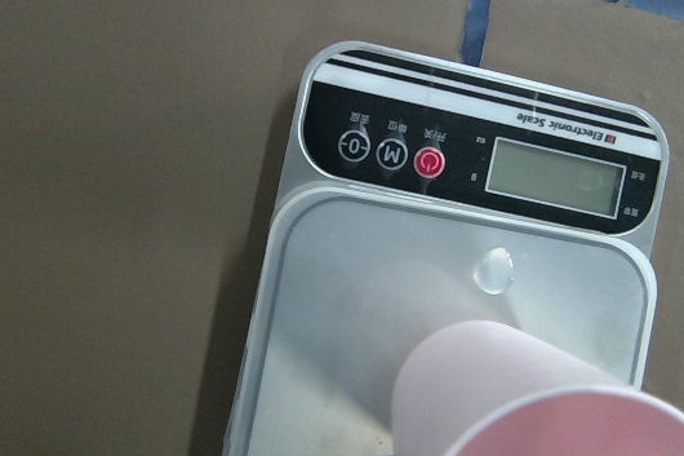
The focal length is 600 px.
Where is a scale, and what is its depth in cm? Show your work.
Position in the image: (453, 193)
Edge pixels: (265, 253), (648, 334)
Span in the image = √((648 - 265)² + (334 - 253)²) = 391 px
Physical span ≈ 15.0 cm
Depth = focal length × physical span / span in the image = 600 × 15.0 / 391 = 23.0 cm
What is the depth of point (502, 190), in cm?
23.0
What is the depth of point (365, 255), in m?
0.21
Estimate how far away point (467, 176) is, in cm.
22.8
